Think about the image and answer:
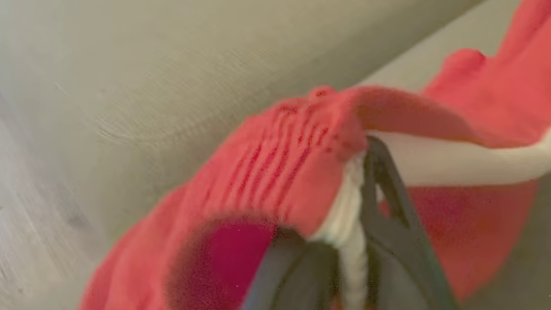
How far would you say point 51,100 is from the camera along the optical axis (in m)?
0.58

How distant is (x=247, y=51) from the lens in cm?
51.3

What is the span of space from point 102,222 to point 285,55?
24.5 cm

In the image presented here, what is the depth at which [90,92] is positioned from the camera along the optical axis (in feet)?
1.75

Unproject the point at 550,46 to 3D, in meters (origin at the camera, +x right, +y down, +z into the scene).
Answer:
(0.139, -0.055, 0.238)

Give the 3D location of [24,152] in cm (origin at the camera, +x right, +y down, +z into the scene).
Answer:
(-52.5, -0.9, 114.8)

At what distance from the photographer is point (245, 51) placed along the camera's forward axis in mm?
513

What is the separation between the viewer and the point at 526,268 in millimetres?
210

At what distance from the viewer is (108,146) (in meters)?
0.49

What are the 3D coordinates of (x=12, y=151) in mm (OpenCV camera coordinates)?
(-557, -11, 1167)

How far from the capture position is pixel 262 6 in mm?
568

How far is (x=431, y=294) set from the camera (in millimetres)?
66

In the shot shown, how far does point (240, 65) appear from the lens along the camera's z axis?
1.646 feet
